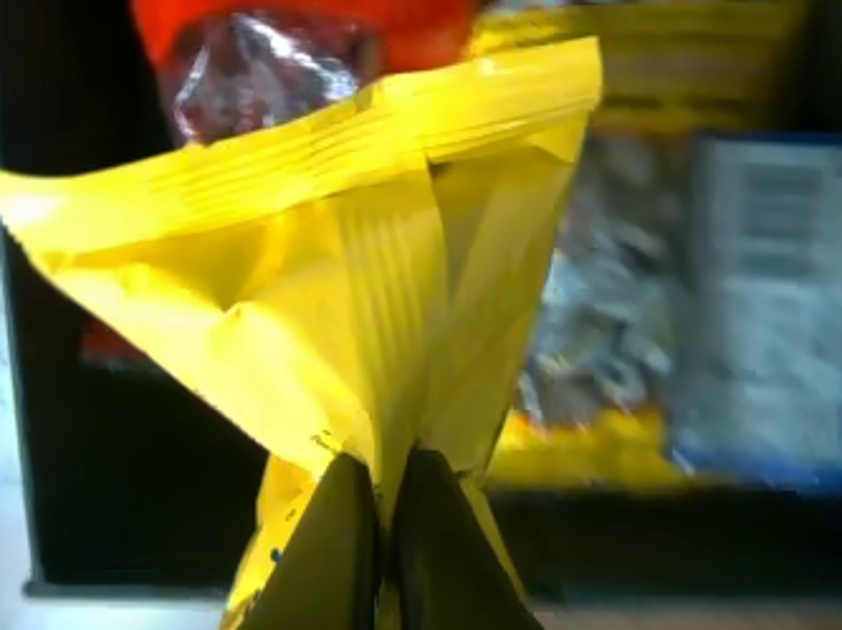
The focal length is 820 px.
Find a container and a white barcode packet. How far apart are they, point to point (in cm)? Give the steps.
Container: at (135, 517), depth: about 21.3 cm
White barcode packet: at (764, 398), depth: about 17.3 cm
Offset in the image plane: about 15.1 cm
Depth offset = 21.3 - 17.3 = 4.0 cm
Straight-line distance = sqrt(offset in the image plane^2 + depth offset^2) = sqrt(15.1^2 + 4.0^2) = 15.6 cm
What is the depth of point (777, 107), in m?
0.205
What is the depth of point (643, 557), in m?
0.184
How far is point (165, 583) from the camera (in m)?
0.183
